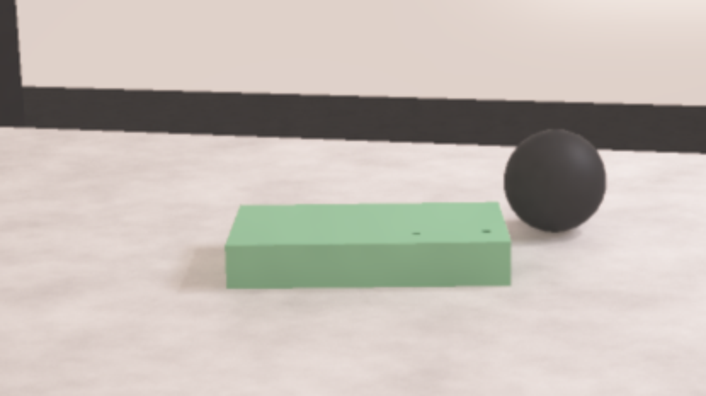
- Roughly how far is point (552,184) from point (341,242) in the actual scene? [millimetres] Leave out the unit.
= 162
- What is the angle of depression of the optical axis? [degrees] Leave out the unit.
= 13
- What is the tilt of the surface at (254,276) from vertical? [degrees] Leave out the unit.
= 0
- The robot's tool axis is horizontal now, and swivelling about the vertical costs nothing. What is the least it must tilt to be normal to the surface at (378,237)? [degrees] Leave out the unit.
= 88
